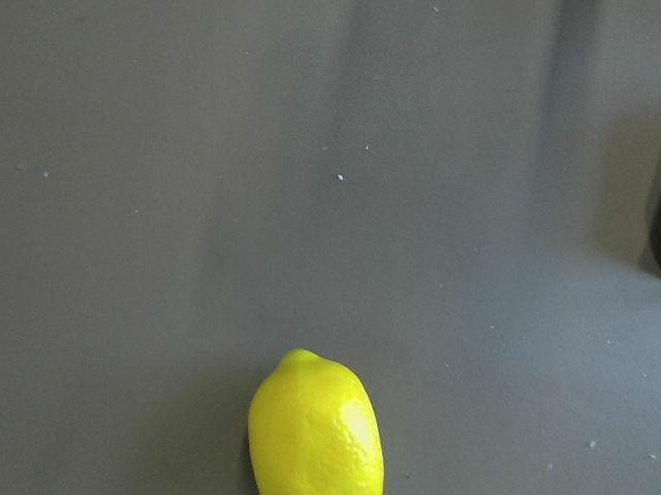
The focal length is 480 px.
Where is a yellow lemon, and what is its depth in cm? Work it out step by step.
Position in the image: (313, 432)
Edge pixels: (249, 422), (375, 422)
Span in pixels = 375 - 249 = 126 px
True span: about 5.7 cm
Distance = focal length * true span / span in pixels = 480 * 5.7 / 126 = 21.7 cm
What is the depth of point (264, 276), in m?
0.269
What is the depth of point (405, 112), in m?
0.281
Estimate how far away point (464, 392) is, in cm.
26.6
